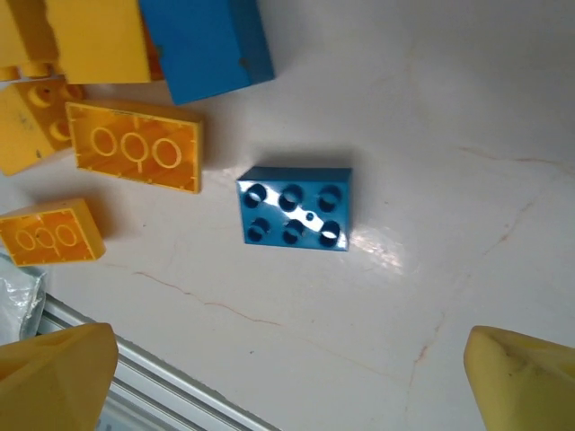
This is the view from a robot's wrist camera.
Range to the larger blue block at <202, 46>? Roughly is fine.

It's 119 mm away.

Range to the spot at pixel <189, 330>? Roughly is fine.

It's 227 mm away.

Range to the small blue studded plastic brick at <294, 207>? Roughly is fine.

It's 148 mm away.

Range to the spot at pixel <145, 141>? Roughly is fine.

It's 151 mm away.

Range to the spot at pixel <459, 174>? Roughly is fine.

It's 144 mm away.

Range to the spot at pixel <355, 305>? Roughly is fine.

It's 184 mm away.

